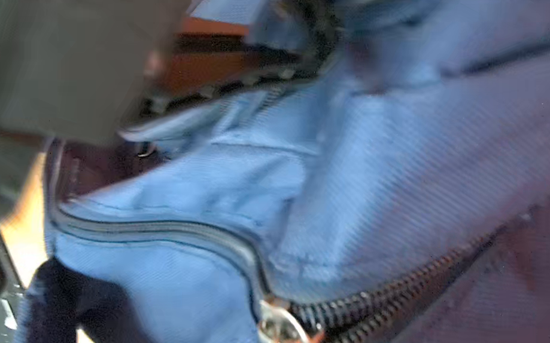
Question: which is nearer, point (298, 308) or point (166, 210)
Answer: point (298, 308)

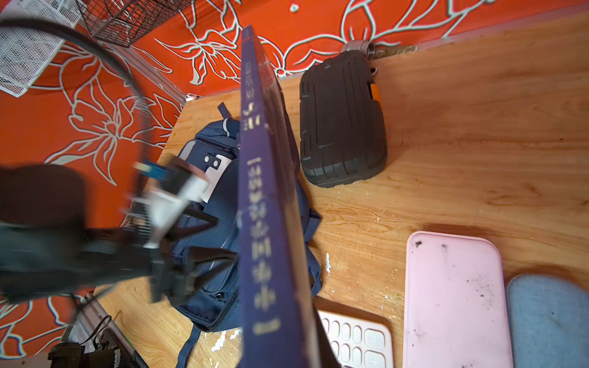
Question: which is nearer, point (186, 104) or point (448, 326)
Answer: point (448, 326)

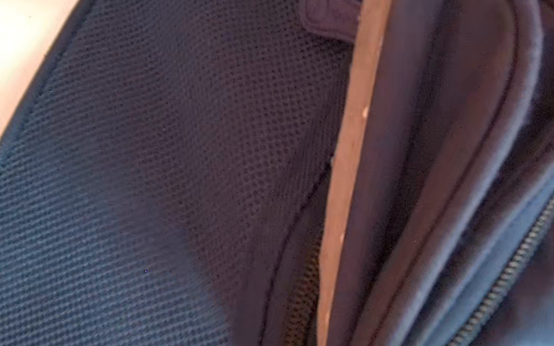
Question: which is nearer, point (270, 96) or point (18, 94)
Answer: point (270, 96)

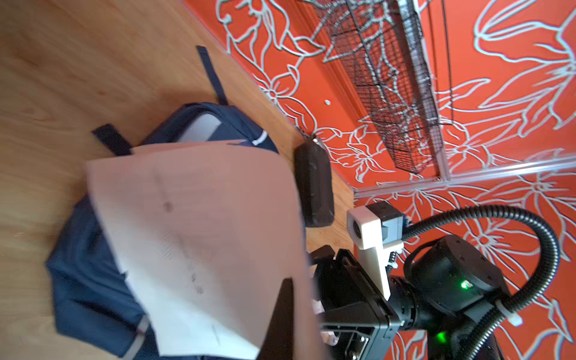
Question: which is nearer, point (378, 76) or point (482, 292)
Answer: point (482, 292)

